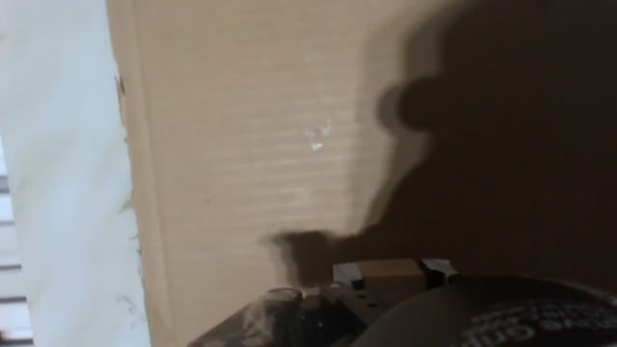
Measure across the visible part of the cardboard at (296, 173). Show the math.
Real size ≈ 23.2 cm
Edges: (132, 173), (565, 173)
Apparent size = 565 - 132 = 433 px
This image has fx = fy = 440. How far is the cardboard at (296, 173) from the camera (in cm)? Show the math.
Depth = focal length * real size / apparent size = 440 * 23.2 / 433 = 23.6 cm
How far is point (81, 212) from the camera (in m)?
0.247
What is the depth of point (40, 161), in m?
0.246
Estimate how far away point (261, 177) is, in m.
0.237
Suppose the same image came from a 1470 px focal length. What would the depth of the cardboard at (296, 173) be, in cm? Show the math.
Depth = focal length * real size / apparent size = 1470 * 23.2 / 433 = 78.8 cm
